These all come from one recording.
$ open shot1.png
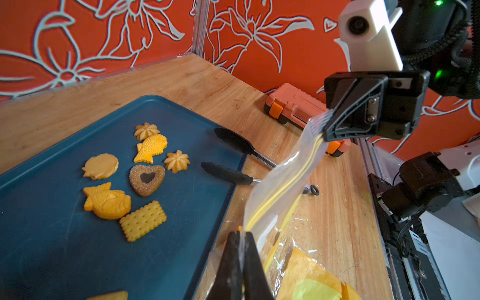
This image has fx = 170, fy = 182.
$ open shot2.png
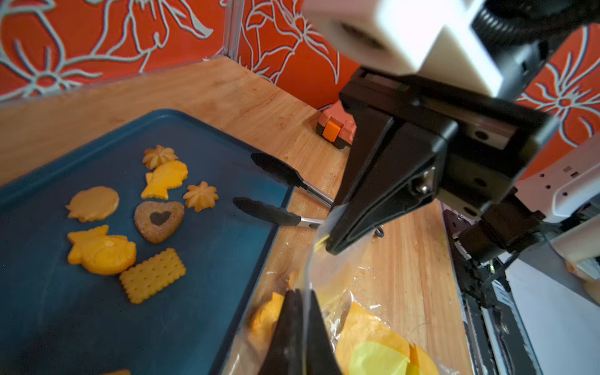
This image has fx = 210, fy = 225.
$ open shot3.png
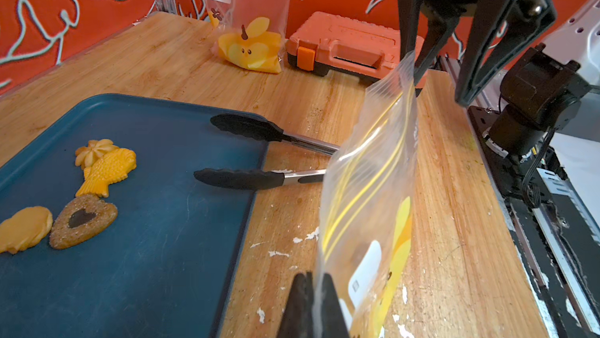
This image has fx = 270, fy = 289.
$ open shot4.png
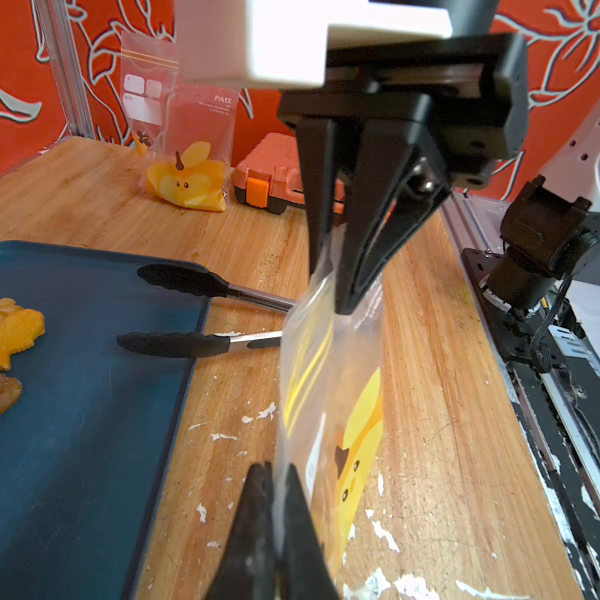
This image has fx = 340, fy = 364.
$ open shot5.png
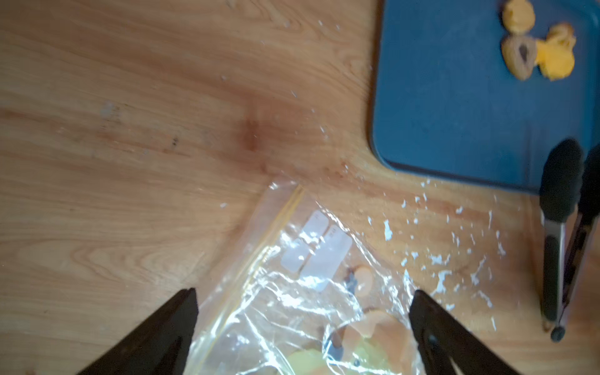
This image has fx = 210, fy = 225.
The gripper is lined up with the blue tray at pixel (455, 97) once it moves 0.17 metres to the right and 0.06 metres up.
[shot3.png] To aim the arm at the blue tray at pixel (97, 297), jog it 0.18 metres to the left and 0.12 metres down.
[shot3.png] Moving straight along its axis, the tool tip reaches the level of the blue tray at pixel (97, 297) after 0.08 metres.
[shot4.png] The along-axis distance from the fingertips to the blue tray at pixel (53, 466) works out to 0.10 metres.
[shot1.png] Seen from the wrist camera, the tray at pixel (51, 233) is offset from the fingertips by 0.22 metres to the left.
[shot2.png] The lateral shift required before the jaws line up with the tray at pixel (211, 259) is 0.11 metres to the left.
